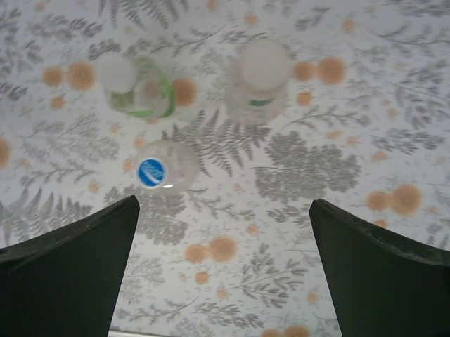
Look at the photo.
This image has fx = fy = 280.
Of the whitish cap at pixel 263,63 and the pale cap at pixel 115,71, which one is farther from the camera? Tell me briefly. Answer: The pale cap is deeper.
need width of the pale cap at pixel 115,71
A rough figure will do. Tell me briefly. Answer: It measures about 0.03 metres.
Find the real distance, not the image one, between the pale cap at pixel 115,71 and the whitish cap at pixel 263,63. A rough figure will do. Tell me briefly. Answer: About 0.13 metres.
Check whether the blue cap at pixel 151,172 measures more than 0.01 metres from side to side. Reply YES or NO. Answer: YES
